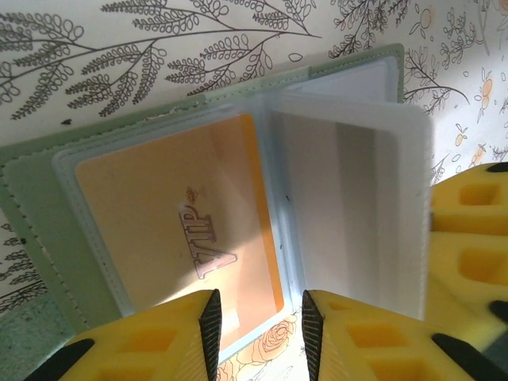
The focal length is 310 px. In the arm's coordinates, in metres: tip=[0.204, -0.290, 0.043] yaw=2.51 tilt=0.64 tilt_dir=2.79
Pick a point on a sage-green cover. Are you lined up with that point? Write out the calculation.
Sage-green cover: at (31, 206)
Spot straight below the gripper: (216, 264)
Offset right in the picture ≈ -0.051 m
Offset up in the picture ≈ 0.034 m
Picture right, in the arm's axes = (cos(yaw), sin(yaw)) = (cos(2.51), sin(2.51)) = (-0.807, 0.590)
Picture up, in the arm's axes = (-sin(yaw), cos(yaw)) = (-0.590, -0.807)
Move = offset right × picture right + offset up × picture up = -0.051 × (-0.807, 0.590) + 0.034 × (-0.590, -0.807) = (0.021, -0.058) m
Goal = tip + move = (0.204, -0.290) + (0.021, -0.058) = (0.225, -0.348) m
Distance to move = √(0.021² + (-0.058)²) = 0.062 m
Lined up (within 0.02 m)? 0.062 ≥ 0.02, so no
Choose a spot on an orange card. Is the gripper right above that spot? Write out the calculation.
Orange card: at (159, 230)
Spot straight below the gripper: (216, 264)
Offset right in the picture ≈ -0.019 m
Offset up in the picture ≈ 0.019 m
Picture right, in the arm's axes = (cos(yaw), sin(yaw)) = (cos(2.51), sin(2.51)) = (-0.807, 0.590)
Picture up, in the arm's axes = (-sin(yaw), cos(yaw)) = (-0.590, -0.807)
Move = offset right × picture right + offset up × picture up = -0.019 × (-0.807, 0.590) + 0.019 × (-0.590, -0.807) = (0.004, -0.027) m
Goal = tip + move = (0.204, -0.290) + (0.004, -0.027) = (0.208, -0.317) m
Distance to move = √(0.004² + (-0.027)²) = 0.027 m
Lined up (within 0.02 m)? 0.027 ≥ 0.02, so no
